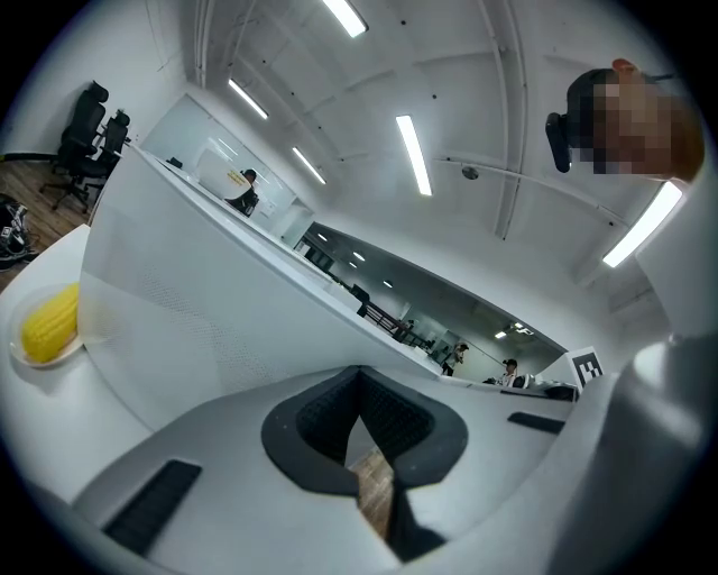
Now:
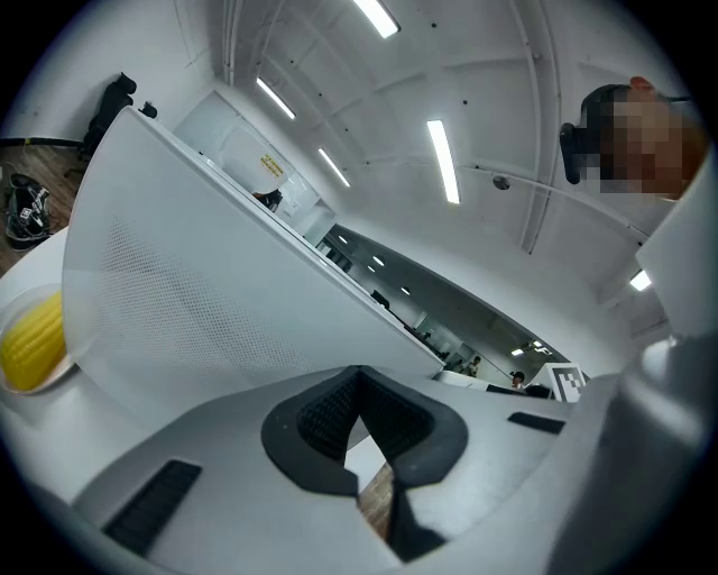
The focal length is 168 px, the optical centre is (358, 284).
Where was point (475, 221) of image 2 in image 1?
[449, 212]
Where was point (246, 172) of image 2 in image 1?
[216, 184]
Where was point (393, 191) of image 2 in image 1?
[368, 186]
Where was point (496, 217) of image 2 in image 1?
[469, 206]
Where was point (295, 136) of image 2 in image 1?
[269, 136]
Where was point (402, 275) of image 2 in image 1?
[383, 269]
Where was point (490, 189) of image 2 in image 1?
[461, 179]
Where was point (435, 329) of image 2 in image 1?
[420, 319]
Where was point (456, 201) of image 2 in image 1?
[428, 193]
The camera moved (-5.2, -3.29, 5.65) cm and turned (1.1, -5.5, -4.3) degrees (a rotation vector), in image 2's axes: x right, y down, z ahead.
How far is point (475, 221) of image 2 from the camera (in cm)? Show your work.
Match in image 1: (449, 212)
Lens distortion: too large to triangulate
Estimated depth ≈ 299.3 cm
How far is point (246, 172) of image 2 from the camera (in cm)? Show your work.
Match in image 1: (216, 184)
Lens distortion: too large to triangulate
Estimated depth ≈ 14.4 cm
